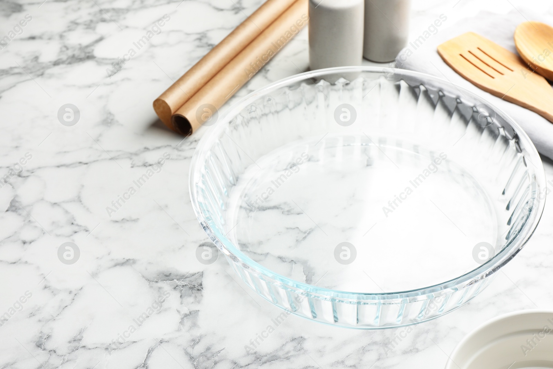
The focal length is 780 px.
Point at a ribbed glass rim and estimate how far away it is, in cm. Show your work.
Location: (360, 295)
Edge pixels: (188, 182), (542, 204)
Apparent span = sqrt((542 - 188)^2 + (204 - 182)^2) = 355 px
Real span: about 24.8 cm
Depth = focal length * real span / apparent span = 780 * 24.8 / 355 = 54.5 cm
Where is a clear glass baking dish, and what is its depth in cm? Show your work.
Location: (366, 194)
Edge pixels: (189, 188), (543, 200)
Apparent span = sqrt((543 - 189)^2 + (200 - 188)^2) = 354 px
Real span: about 28.9 cm
Depth = focal length * real span / apparent span = 780 * 28.9 / 354 = 63.7 cm
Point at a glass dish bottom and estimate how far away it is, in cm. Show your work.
Location: (360, 214)
Edge pixels: (227, 205), (497, 223)
Apparent span = sqrt((497 - 227)^2 + (223 - 205)^2) = 271 px
Real span: about 21.8 cm
Depth = focal length * real span / apparent span = 780 * 21.8 / 271 = 62.7 cm
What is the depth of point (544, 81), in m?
0.69
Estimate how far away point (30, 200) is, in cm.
66.5
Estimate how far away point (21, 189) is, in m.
0.68
